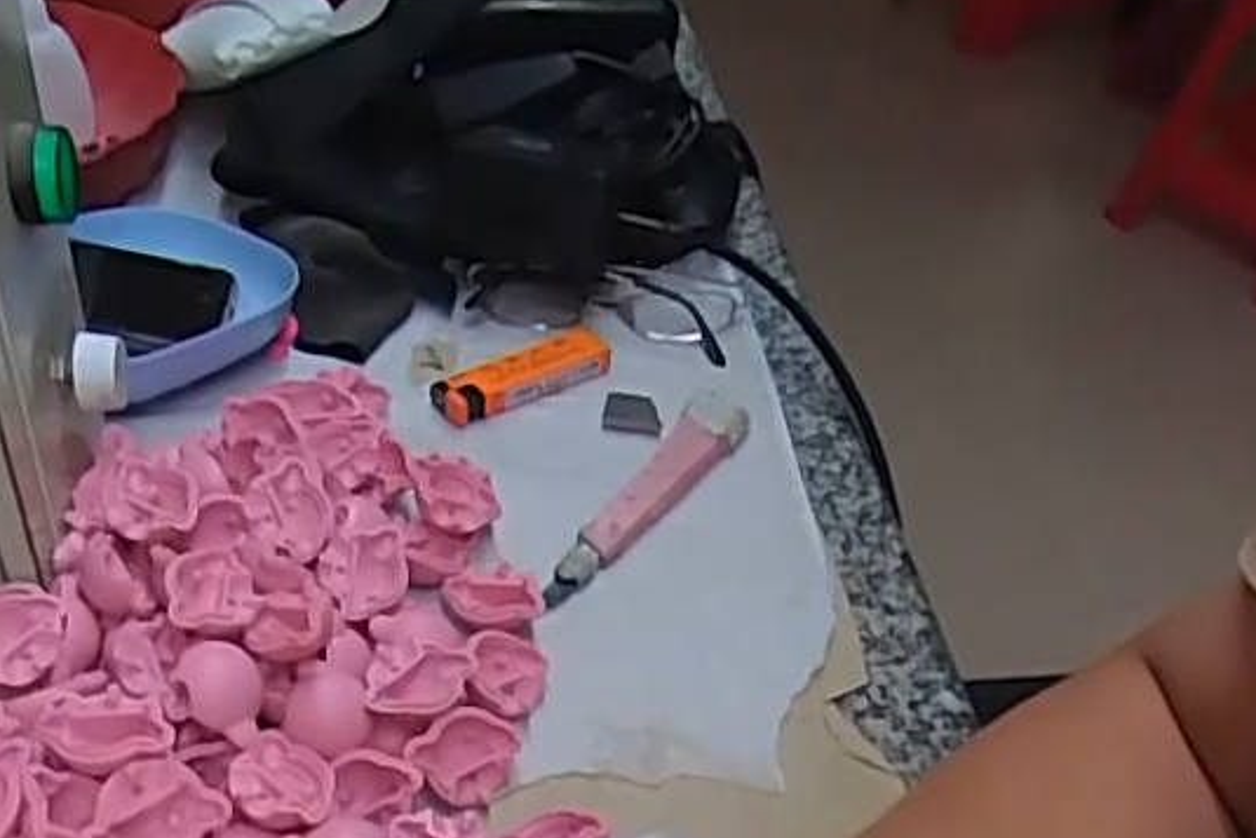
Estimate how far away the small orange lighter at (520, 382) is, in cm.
56.1
